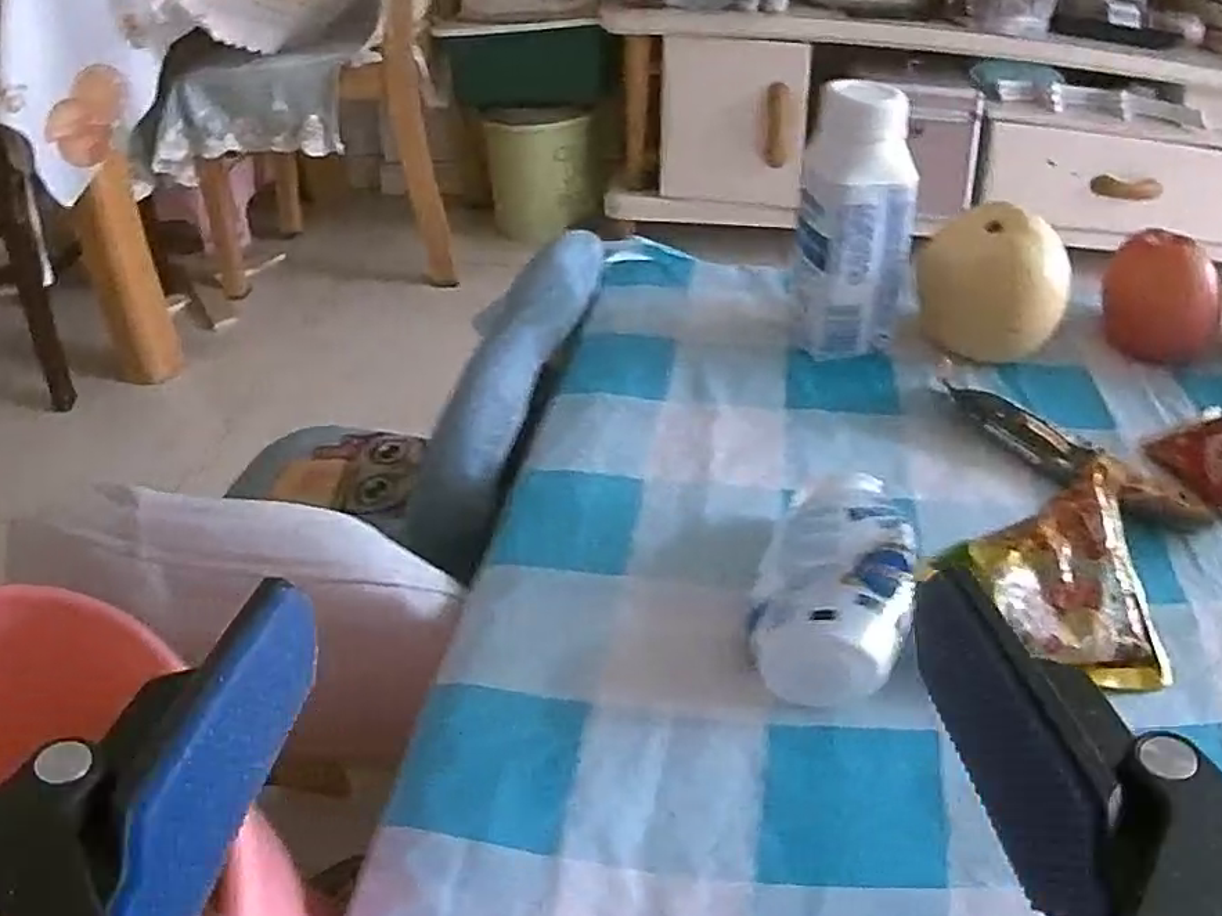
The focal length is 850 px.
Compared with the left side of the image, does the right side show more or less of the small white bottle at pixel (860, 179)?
More
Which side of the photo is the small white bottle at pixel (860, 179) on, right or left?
Right
